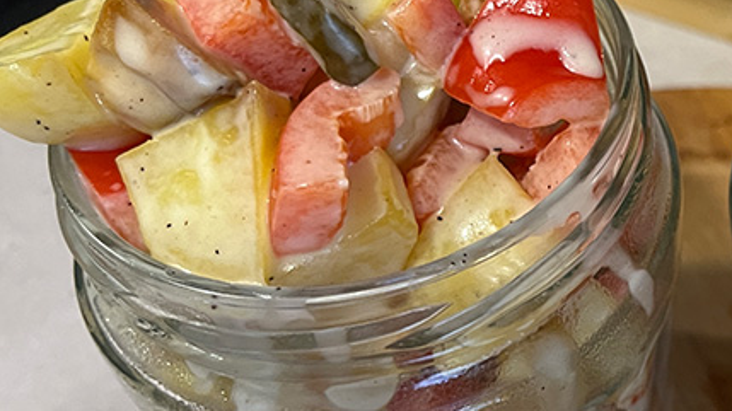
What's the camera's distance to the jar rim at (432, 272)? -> The jar rim at (432, 272) sits 8 inches from the camera.
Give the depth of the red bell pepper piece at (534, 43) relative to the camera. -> The z-distance from the camera to the red bell pepper piece at (534, 43) is 9 inches.
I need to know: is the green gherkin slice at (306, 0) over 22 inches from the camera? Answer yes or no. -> no
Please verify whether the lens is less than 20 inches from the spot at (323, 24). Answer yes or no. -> yes
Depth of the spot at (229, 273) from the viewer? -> Measured from the camera, the spot at (229, 273) is 9 inches away.
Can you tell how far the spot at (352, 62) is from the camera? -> The range from the camera to the spot at (352, 62) is 9 inches.
